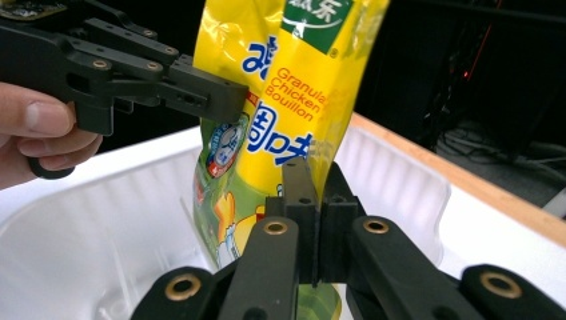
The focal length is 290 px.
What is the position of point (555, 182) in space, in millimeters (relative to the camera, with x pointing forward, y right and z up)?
(1406, 1334, -109)

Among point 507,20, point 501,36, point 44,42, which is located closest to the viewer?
point 44,42

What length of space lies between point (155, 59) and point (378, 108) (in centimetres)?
154.7

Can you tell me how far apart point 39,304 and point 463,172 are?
1.419 ft

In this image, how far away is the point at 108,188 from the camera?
182mm

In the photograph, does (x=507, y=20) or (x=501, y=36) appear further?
(x=501, y=36)

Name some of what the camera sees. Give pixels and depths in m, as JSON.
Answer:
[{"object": "container", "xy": [80, 246], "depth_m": 0.185}, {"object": "pouch", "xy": [287, 86], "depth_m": 0.100}]

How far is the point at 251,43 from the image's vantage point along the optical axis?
0.465 feet

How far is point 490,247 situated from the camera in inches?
10.15

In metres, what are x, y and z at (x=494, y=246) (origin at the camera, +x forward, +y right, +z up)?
(0.260, 0.192, -0.078)

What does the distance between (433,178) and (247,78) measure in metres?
0.139

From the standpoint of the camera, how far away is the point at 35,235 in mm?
160

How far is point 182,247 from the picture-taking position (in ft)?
0.793

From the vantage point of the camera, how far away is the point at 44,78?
0.123 meters

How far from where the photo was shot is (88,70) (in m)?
0.120

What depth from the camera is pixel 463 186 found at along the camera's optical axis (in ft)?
1.146

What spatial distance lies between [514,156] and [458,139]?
12.69 inches

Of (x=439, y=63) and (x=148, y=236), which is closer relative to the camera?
(x=148, y=236)
